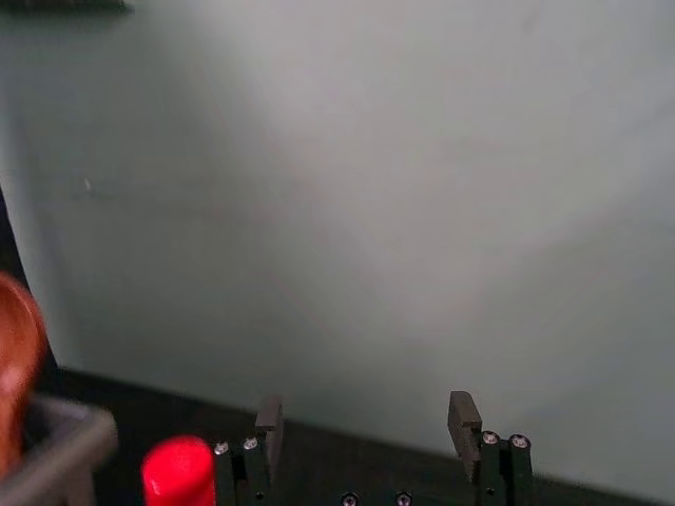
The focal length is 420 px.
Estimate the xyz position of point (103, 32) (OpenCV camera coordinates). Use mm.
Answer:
(-388, -370, 684)

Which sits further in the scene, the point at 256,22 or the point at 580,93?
the point at 256,22

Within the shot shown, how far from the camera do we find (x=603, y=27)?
0.507 metres

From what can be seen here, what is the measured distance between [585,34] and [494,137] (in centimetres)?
15.8

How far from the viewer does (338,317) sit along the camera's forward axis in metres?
0.732

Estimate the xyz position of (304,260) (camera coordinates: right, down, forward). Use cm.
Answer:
(-5.6, 1.2, 71.4)

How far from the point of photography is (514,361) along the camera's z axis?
0.672 m

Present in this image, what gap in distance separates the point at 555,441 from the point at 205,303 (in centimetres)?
66.9

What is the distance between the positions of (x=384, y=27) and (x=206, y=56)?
284 millimetres

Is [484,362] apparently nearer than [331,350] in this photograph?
Yes

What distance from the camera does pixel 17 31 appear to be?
726mm

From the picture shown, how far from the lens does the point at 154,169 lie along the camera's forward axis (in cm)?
73.6

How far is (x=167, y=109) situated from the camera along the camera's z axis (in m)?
0.695

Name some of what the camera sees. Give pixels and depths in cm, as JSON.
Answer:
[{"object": "red cap", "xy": [177, 470], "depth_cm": 18.0}]

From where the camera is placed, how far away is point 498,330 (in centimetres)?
66.2

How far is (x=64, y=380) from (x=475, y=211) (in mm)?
599

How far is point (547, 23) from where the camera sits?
1.708 ft

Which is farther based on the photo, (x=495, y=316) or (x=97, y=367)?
(x=97, y=367)
